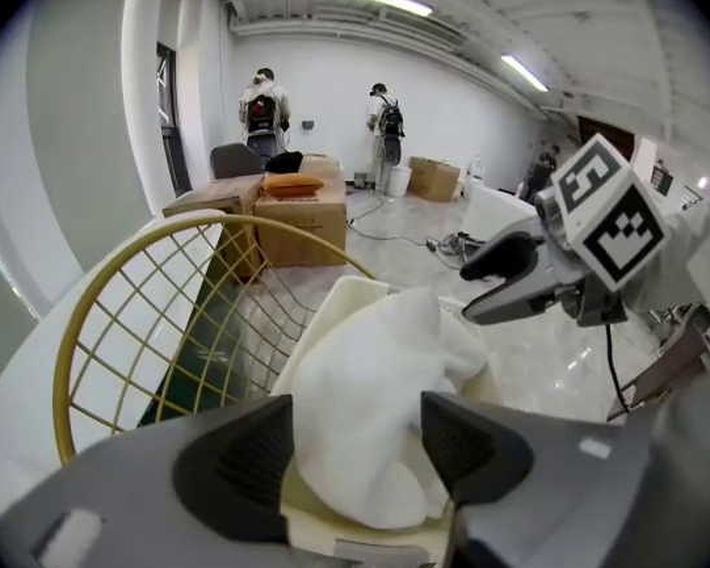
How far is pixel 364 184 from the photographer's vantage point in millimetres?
3195

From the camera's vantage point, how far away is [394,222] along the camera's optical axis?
2.091 metres

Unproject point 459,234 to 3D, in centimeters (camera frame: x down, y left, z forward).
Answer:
(-48.5, -99.0, 172.2)

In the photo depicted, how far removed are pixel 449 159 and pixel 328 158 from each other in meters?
3.124

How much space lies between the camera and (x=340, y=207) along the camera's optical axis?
112.8 centimetres

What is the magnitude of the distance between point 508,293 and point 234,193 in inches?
45.64

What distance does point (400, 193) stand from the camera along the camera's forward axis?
2.967 meters

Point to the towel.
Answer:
[373,388]

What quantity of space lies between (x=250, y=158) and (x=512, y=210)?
2.233 metres

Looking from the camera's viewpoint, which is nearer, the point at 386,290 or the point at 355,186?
the point at 386,290

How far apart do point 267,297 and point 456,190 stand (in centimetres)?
364.9

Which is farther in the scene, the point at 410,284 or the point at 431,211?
the point at 431,211

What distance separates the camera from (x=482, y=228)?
181.5cm

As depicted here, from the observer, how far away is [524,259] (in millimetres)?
177

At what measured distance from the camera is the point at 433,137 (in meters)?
2.985

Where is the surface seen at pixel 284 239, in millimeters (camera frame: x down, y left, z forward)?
(-278, 434, 1166)

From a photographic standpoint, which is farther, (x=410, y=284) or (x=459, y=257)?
(x=459, y=257)

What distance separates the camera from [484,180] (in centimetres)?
369.7
